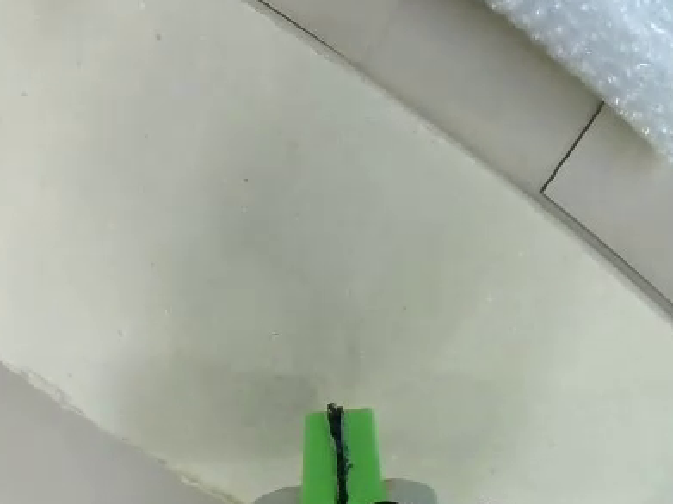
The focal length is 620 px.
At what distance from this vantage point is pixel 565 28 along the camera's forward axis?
0.811 feet

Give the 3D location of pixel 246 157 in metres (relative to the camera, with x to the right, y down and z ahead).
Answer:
(-0.022, -0.023, 0.150)

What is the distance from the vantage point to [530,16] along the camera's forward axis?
0.807ft

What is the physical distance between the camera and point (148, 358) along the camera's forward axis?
15.7cm

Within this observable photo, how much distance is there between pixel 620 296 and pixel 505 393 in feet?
0.148

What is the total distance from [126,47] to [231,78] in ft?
0.090

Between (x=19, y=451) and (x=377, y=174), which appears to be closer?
(x=377, y=174)

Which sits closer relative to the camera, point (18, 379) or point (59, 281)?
point (59, 281)

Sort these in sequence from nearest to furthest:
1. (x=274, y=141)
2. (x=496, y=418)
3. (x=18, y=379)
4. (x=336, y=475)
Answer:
(x=336, y=475)
(x=274, y=141)
(x=496, y=418)
(x=18, y=379)

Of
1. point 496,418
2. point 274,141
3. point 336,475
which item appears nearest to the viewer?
point 336,475

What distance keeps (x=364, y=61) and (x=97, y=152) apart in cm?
14.0

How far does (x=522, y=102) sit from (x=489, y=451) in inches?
6.02

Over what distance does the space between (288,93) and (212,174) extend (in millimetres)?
27

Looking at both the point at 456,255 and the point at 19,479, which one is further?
the point at 19,479

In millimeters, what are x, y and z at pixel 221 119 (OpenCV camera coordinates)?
(-28, -32, 147)

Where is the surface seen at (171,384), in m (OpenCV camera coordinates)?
(-0.044, 0.035, 0.159)

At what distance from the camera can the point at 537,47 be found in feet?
0.821

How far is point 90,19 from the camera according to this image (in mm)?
139

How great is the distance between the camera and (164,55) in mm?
143

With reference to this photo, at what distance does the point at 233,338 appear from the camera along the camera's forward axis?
158 mm

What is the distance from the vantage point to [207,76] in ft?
0.476

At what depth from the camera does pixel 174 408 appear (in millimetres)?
160

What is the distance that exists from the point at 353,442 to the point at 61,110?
0.349 feet
